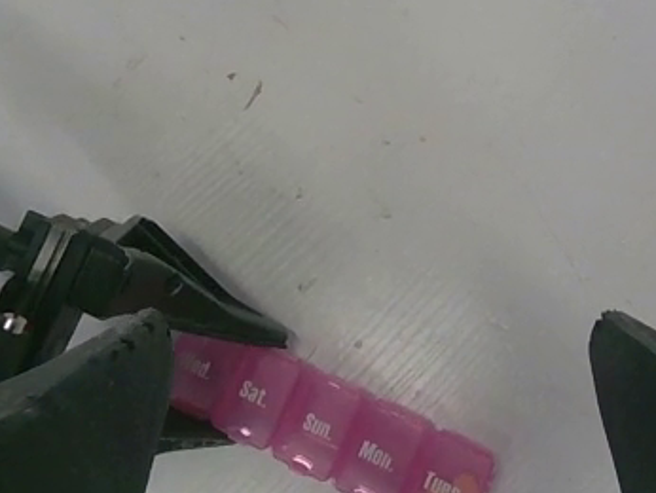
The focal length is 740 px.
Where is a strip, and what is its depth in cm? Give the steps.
Position in the image: (340, 438)
Opposite edges: (305, 474), (350, 384)
Size in pixels = √((350 − 305)² + (474 − 384)²) = 101 px
Actual size ≈ 4.0 cm
Distance = focal length × actual size ÷ size in pixels = 740 × 4.0 ÷ 101 = 29.3 cm
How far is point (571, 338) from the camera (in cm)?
31.5
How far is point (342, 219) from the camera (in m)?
0.340
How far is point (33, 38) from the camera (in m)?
0.384
